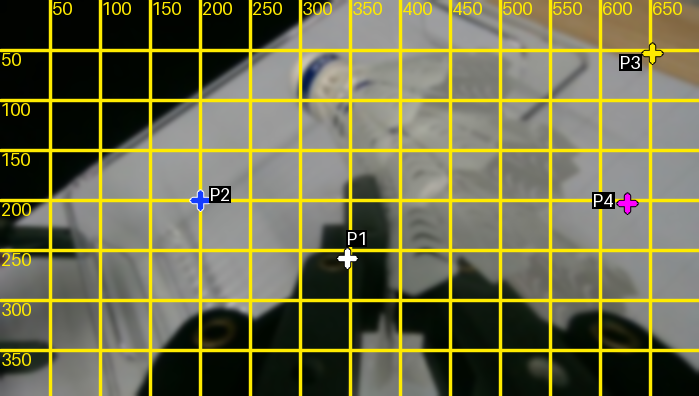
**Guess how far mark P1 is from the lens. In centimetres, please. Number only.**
7.4

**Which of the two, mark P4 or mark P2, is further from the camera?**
mark P2

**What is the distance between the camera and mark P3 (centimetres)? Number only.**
25.1

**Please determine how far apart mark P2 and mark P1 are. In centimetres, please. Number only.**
24.6

